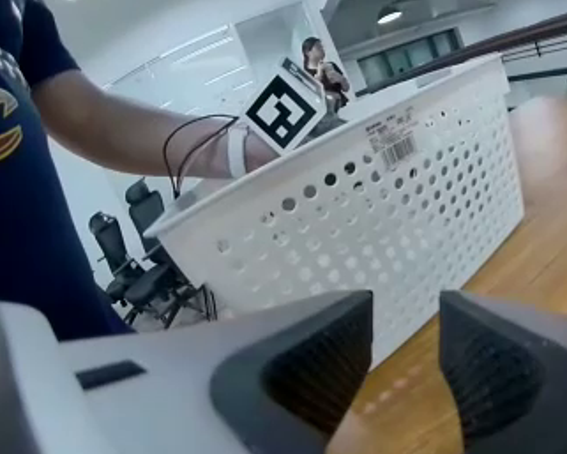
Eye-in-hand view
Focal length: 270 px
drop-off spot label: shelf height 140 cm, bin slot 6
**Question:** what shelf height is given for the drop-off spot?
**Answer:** 140 cm

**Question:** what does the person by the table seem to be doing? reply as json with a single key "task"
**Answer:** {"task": "reaching a hand into or behind a container on the table"}

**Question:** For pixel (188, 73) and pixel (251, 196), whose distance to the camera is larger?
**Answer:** pixel (188, 73)

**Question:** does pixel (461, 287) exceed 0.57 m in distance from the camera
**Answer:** no

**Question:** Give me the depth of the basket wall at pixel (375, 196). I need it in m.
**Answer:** about 0.182 m

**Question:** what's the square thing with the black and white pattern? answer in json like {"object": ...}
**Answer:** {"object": "a fiducial marker tag"}

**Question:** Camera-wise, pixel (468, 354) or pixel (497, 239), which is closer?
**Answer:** pixel (468, 354)

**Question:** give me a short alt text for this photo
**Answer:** gripper camera view of a white basket on a table

